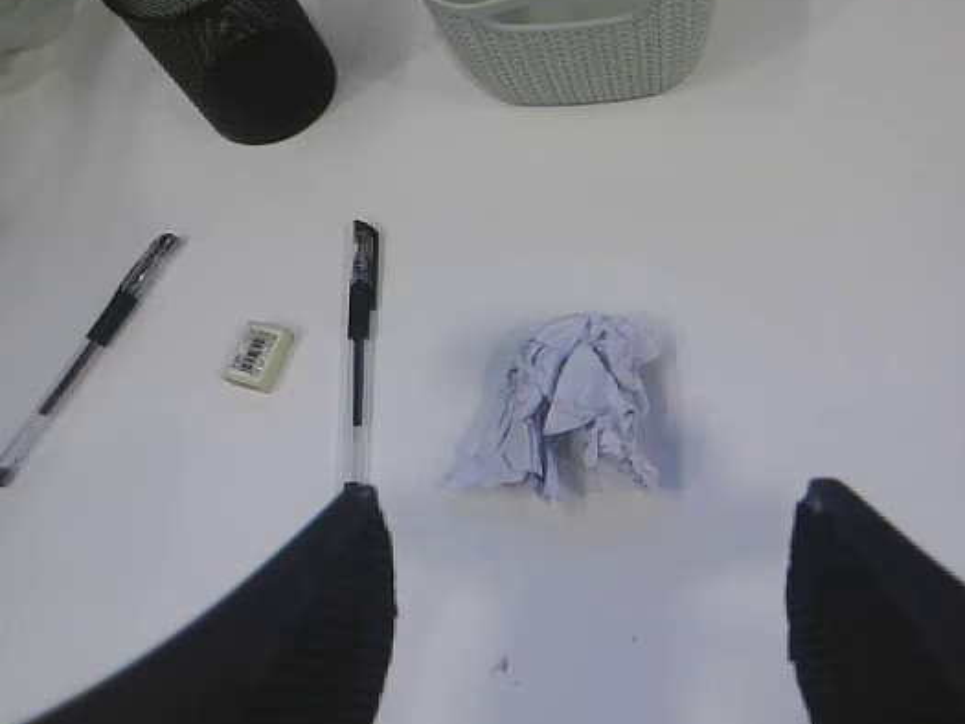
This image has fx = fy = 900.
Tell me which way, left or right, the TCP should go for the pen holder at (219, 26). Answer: left
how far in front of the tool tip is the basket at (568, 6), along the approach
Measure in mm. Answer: 334 millimetres
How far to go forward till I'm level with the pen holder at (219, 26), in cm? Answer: 36.3 centimetres
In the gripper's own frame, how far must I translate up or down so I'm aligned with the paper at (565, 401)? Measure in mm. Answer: 118 millimetres down
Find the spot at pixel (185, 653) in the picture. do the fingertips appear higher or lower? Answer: higher
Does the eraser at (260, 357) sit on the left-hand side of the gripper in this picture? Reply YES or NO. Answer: YES
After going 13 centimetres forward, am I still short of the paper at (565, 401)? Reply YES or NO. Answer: YES
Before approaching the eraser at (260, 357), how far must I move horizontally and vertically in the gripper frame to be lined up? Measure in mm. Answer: 155 millimetres to the left; 129 millimetres down
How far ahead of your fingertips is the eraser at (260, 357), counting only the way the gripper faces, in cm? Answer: 30.5 centimetres
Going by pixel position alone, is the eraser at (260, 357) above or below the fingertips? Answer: above
